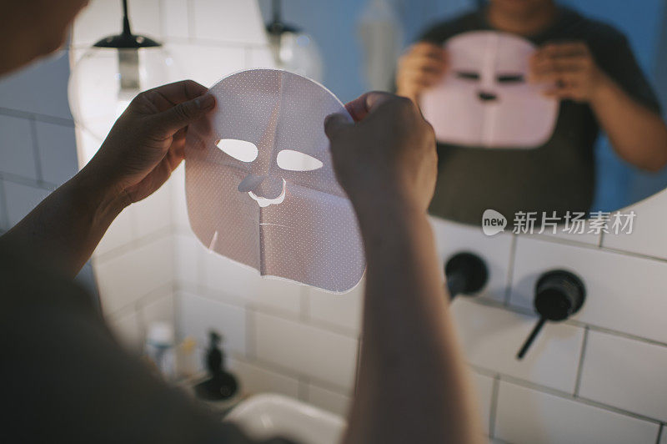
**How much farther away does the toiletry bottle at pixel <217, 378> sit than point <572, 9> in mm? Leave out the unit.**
396

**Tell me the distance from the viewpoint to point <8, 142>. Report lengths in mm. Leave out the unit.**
1152

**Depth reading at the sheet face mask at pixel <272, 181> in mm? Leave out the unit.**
838

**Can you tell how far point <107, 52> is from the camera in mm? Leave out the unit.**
887

